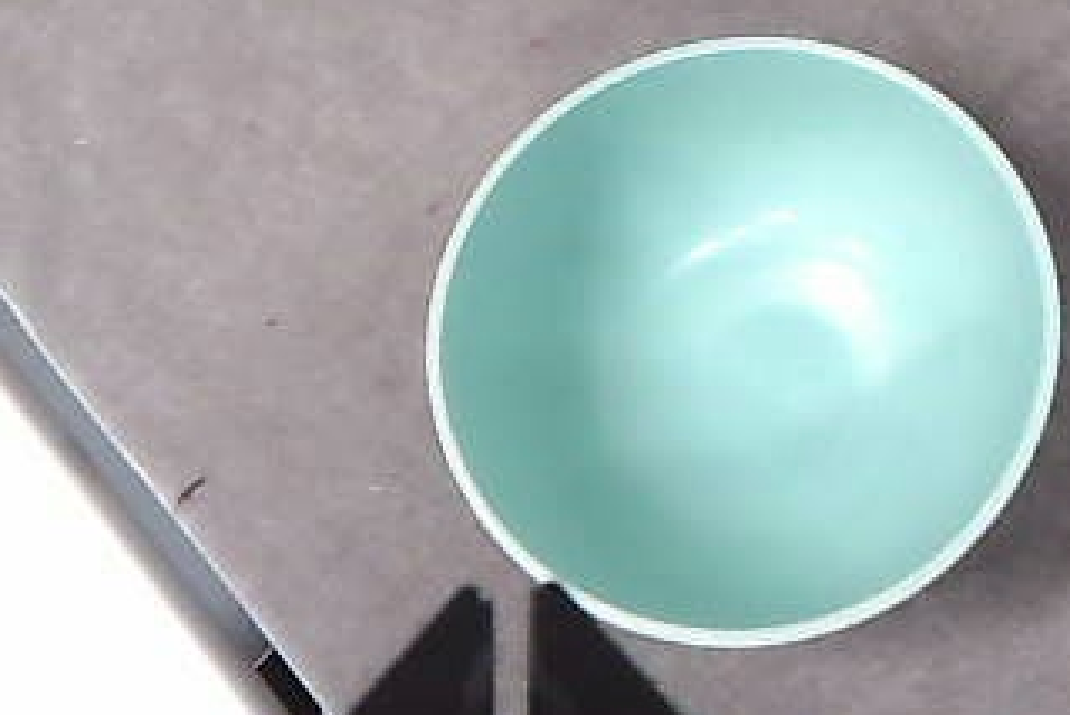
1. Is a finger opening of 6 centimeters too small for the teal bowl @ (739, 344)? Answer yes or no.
Yes
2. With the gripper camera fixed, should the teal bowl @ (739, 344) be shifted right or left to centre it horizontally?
Left
